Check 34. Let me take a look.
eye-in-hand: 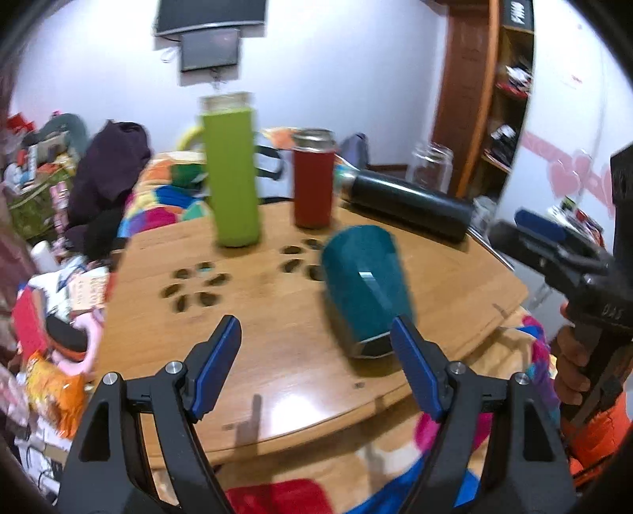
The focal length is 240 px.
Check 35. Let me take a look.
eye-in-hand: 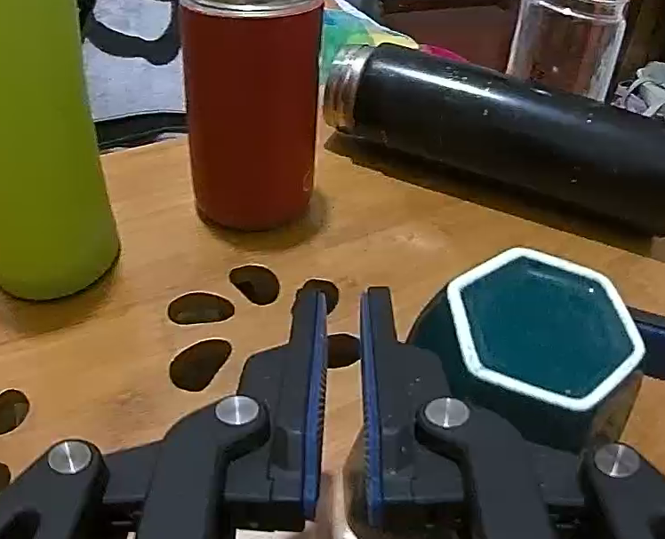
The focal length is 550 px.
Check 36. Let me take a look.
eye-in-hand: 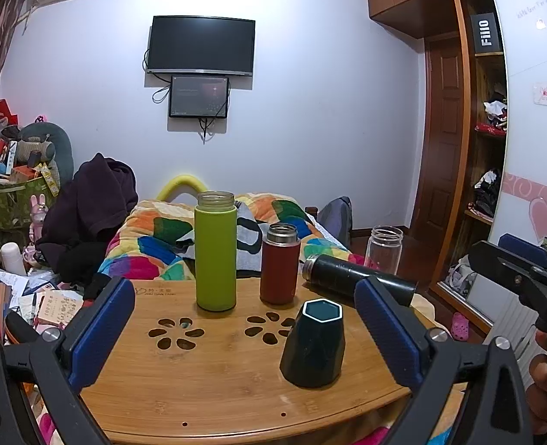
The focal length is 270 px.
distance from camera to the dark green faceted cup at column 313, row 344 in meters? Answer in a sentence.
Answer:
The camera is 0.250 meters from the dark green faceted cup at column 313, row 344.
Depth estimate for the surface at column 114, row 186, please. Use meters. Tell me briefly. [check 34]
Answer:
0.596 meters.
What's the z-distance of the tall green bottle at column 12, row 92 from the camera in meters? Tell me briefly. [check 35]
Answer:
0.153 meters, roughly.
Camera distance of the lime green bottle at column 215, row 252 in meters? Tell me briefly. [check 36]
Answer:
0.367 meters from the camera.
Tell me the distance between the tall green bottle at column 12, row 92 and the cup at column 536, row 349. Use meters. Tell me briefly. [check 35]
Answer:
Just about 0.172 meters.
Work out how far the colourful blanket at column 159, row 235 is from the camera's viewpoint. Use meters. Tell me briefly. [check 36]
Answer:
Estimated at 0.849 meters.
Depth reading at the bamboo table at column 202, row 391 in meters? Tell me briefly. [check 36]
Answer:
Roughly 0.240 meters.
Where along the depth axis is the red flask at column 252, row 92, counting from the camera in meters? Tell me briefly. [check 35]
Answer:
Estimated at 0.205 meters.
